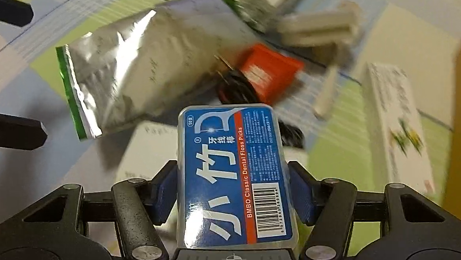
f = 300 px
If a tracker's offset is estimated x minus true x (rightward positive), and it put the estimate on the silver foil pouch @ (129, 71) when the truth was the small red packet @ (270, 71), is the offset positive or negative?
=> Negative
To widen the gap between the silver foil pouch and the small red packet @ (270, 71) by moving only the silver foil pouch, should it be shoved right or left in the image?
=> Left
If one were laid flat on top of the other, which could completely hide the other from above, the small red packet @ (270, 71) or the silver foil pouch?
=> The silver foil pouch
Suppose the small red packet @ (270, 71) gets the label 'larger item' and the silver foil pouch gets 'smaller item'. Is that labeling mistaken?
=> Yes
